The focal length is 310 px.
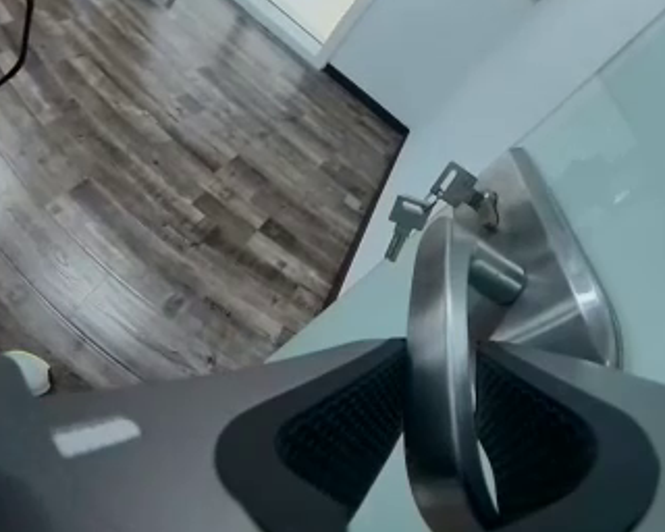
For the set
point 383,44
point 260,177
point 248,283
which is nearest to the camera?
point 248,283

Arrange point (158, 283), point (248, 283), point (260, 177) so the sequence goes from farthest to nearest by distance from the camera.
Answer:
point (260, 177), point (248, 283), point (158, 283)

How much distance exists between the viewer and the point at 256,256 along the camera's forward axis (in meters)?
1.28

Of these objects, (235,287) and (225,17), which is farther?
(225,17)

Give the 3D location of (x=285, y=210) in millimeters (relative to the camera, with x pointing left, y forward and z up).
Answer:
(214, 1450, 240)

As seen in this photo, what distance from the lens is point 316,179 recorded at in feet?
5.36

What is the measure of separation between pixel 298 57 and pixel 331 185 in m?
1.25

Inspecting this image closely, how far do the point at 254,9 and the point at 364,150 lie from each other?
148.3 cm

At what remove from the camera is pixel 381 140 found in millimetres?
2135

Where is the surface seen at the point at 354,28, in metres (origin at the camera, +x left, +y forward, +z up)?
(-0.047, 1.865, 1.667)

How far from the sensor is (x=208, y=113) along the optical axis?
1458mm

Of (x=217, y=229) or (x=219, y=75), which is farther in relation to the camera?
(x=219, y=75)

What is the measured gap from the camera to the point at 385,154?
2.07 meters

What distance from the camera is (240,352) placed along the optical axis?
1.11 m

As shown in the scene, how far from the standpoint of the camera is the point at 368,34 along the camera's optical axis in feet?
6.08

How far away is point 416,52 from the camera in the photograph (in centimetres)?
179.8

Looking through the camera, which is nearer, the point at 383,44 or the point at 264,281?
the point at 264,281

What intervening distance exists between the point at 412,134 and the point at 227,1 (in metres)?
1.81

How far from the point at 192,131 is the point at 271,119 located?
18.55 inches

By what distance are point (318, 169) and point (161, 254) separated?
90.6 cm

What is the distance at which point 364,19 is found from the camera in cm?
179.7

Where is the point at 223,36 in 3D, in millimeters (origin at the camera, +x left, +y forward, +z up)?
(820, 1778, 1415)

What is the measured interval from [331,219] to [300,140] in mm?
520
